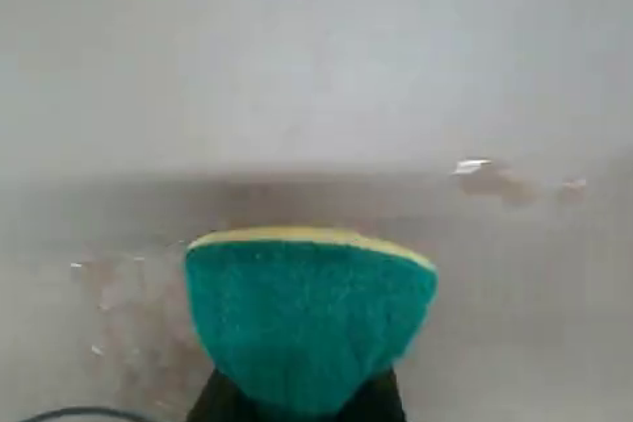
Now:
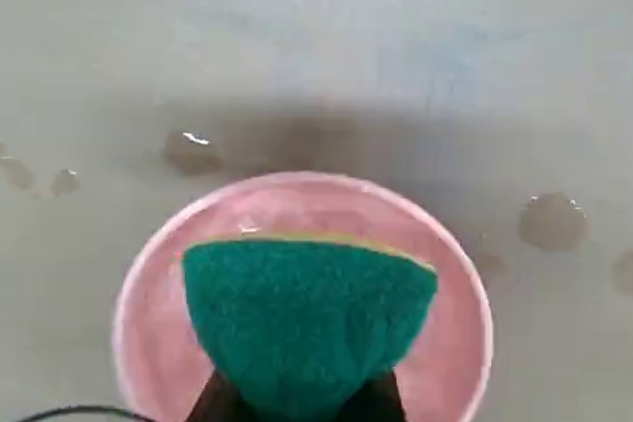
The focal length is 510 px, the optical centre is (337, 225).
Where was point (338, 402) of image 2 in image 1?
moved
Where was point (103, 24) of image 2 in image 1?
[601, 29]
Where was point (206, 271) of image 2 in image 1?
moved
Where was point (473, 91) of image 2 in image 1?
out of view
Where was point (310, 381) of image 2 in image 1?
moved
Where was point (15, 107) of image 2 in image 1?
[512, 123]
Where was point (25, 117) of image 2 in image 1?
[521, 132]
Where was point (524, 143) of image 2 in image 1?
out of view
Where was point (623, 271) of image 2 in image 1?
out of view
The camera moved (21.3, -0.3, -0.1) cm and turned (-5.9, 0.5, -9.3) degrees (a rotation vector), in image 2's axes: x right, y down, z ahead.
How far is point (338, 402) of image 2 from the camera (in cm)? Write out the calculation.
Same point in image 1: it moved, so can't triangulate
Depth ≈ 12.2 cm
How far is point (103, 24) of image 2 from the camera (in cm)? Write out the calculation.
Same point in image 1: (601, 29)
Lens distortion: small
With the camera's turn undone = (601, 29) rotated by (5.9, -0.5, 9.3) degrees = (640, 15)
Disparity in x = 640 - 103 = 537 px
Pixels from centre = 640 - 337 = 303 px
Depth = (focal length · move right - pixels from centre · move ahead) / disparity = (510 · 21.3 - 303 · (-0.1)) / 537 = (10863 - (-30.3)) / 537 = 10893.3 / 537 = 20.3 cm
